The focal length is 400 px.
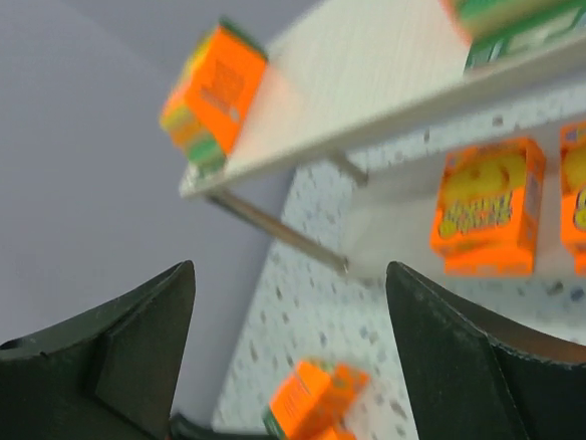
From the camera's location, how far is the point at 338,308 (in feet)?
2.25

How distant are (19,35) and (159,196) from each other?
369mm

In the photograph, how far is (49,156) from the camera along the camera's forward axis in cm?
70.8

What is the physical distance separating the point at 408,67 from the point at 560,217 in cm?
28.3

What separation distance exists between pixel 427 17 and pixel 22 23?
0.76m

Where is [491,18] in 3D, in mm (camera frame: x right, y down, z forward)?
(97, -99, 193)

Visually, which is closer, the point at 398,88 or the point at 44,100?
the point at 398,88

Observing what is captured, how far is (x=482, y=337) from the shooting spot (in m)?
0.08

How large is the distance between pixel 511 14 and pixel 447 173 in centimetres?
32.5

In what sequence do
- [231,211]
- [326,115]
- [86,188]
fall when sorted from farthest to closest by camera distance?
[86,188]
[231,211]
[326,115]

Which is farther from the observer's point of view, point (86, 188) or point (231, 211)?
point (86, 188)

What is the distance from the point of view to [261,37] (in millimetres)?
687

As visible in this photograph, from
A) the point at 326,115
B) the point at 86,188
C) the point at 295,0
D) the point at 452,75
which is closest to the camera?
the point at 452,75

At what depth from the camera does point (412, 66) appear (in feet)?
0.78

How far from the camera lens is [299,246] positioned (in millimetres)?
572

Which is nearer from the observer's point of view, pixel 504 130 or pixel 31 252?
pixel 504 130

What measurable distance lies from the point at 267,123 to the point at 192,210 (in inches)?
21.33

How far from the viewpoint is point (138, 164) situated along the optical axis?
807 millimetres

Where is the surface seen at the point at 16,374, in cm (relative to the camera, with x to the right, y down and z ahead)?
(-3.8, 2.1, 5.3)

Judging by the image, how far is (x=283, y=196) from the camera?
1.03 meters

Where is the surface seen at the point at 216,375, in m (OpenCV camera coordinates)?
(-0.171, 0.344, 0.872)

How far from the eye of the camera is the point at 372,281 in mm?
651

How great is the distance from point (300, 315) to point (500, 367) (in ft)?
2.31
